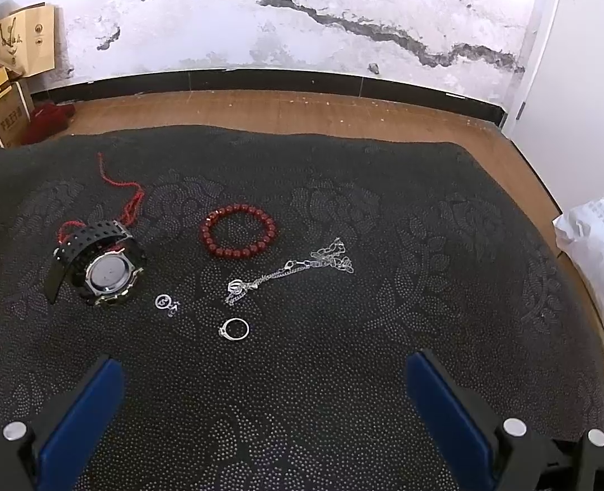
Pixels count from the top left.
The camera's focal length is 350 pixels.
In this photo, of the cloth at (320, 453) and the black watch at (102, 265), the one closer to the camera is the cloth.
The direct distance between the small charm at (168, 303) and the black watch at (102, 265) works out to 0.06 meters.
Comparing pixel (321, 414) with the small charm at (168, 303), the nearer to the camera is pixel (321, 414).
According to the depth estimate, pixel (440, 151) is 0.45 meters from the camera.
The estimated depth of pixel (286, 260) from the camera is 0.30 meters.
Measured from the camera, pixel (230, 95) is 1.44 meters away.
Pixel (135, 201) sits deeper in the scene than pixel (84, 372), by 0.12 meters.
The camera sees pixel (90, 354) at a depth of 0.22 meters.
